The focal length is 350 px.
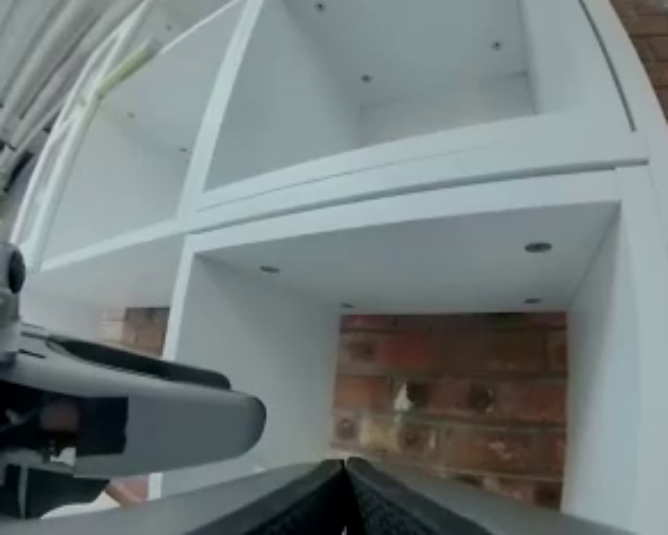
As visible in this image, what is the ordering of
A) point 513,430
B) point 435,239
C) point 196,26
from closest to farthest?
point 435,239, point 513,430, point 196,26

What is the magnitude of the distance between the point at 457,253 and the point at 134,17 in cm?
86.4

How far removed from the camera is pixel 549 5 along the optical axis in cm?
17.6

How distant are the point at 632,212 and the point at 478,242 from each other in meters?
0.08

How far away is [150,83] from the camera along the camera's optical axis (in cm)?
50.2

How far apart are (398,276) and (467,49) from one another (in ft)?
1.15

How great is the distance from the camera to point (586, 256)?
170mm

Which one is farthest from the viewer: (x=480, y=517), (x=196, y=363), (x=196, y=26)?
(x=196, y=26)

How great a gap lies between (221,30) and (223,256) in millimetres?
357

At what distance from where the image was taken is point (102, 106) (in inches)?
21.40

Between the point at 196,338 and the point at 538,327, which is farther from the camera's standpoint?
the point at 538,327

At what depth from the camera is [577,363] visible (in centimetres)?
23.1

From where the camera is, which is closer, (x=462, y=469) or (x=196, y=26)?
(x=462, y=469)

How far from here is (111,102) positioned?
1.777ft

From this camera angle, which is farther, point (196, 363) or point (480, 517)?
point (196, 363)

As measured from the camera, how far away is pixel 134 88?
51.2cm

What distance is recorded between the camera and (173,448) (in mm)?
100

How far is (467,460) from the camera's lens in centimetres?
37.2

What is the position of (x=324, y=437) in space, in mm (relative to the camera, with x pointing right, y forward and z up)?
(-12, 378, -198)

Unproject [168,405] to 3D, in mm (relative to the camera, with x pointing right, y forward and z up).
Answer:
(-53, 100, -43)

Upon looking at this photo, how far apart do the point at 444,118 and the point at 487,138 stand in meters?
0.34

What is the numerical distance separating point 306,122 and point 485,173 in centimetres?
28.8

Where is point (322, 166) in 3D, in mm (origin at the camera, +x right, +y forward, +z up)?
(-7, 197, 58)
